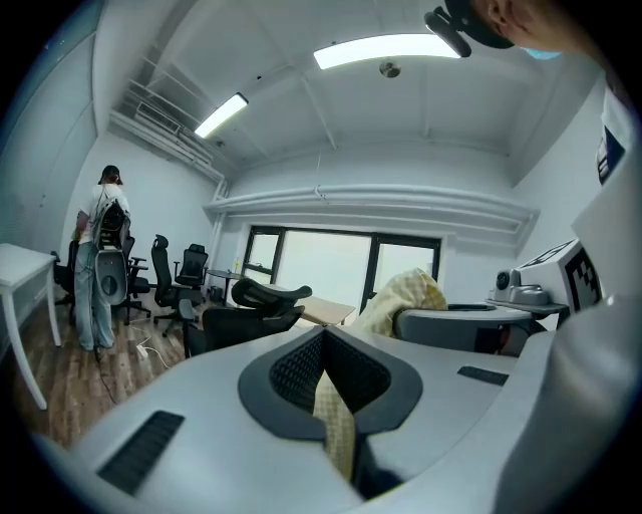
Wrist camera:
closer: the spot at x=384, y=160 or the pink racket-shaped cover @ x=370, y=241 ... not in the image
